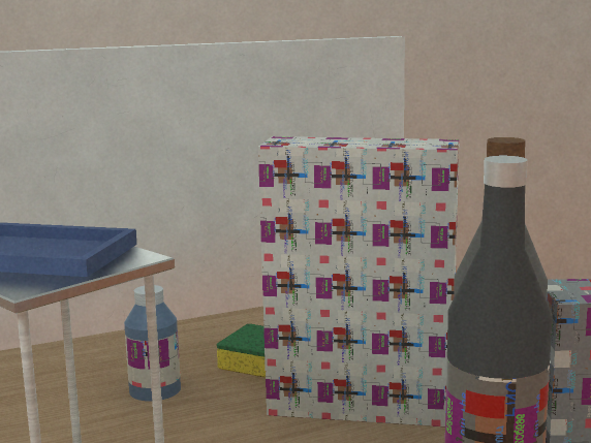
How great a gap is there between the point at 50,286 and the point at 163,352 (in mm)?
397

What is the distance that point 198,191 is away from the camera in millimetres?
1295

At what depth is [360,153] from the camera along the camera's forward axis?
83.8 cm

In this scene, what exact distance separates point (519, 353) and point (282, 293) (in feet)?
1.000

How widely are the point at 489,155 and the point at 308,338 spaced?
0.924 feet

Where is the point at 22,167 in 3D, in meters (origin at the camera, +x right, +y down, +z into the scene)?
(-0.352, -0.069, 1.191)

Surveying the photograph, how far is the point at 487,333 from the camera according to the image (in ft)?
2.087

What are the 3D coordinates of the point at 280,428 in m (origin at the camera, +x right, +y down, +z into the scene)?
(-0.015, 0.204, 0.898)

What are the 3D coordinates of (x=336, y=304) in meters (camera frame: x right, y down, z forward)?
(0.039, 0.080, 0.880)

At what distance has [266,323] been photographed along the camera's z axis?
90.0 centimetres

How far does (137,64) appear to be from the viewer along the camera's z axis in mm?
1221

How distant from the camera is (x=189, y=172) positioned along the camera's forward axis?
50.53 inches

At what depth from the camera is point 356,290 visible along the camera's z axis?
87.2cm

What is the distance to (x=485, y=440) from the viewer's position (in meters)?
0.656

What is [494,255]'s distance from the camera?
0.642 meters
